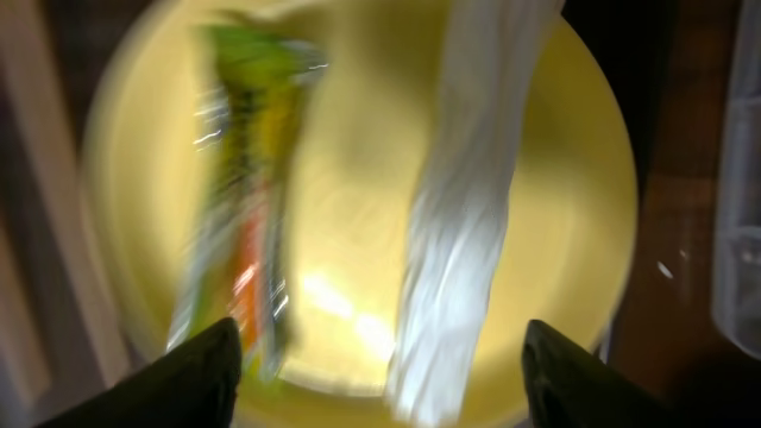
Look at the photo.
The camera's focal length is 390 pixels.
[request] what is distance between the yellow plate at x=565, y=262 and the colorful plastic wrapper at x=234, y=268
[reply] 12.5 cm
